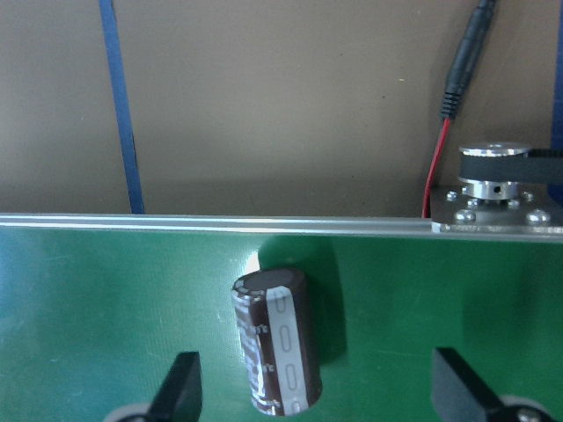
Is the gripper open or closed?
Open
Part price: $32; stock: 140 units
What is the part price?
$32
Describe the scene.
A dark cylindrical part with a pale stripe of oval marks rests on a green conveyor-like surface with a metal rail along its far edge. Beyond the rail are a brown surface with blue tape, a red and black cable, and a pulley with a black belt. Dark gripper fingers show at the bottom of the view.
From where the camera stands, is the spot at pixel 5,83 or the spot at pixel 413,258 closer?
The spot at pixel 413,258
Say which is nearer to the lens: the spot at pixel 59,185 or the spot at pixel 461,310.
The spot at pixel 461,310
